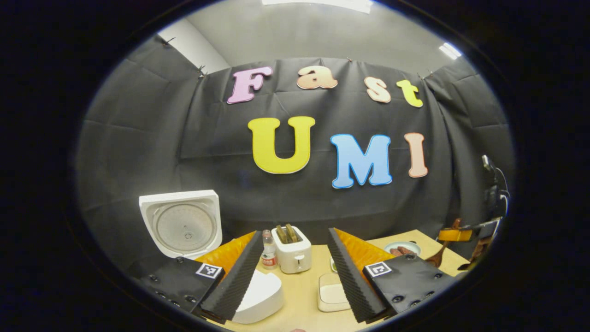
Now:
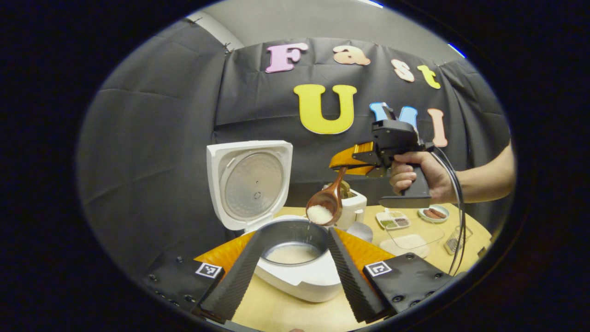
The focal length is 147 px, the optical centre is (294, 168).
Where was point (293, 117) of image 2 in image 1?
[247, 155]
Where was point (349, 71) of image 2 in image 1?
[311, 97]
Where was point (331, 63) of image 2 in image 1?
[293, 90]
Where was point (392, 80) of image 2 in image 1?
[363, 103]
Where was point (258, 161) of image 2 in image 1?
[183, 210]
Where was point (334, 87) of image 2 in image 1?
[290, 120]
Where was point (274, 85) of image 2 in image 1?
[233, 117]
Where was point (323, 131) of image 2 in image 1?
[277, 170]
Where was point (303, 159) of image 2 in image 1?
[255, 199]
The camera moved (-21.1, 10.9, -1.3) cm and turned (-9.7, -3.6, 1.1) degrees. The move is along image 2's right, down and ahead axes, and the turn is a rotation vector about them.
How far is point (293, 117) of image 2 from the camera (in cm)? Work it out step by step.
Same point in image 1: (247, 155)
Lens distortion: too large to triangulate
Depth by eye ≈ 77.8 cm
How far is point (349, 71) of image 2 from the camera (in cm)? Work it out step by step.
Same point in image 1: (311, 97)
Lens distortion: too large to triangulate
Depth by eye ≈ 68.5 cm
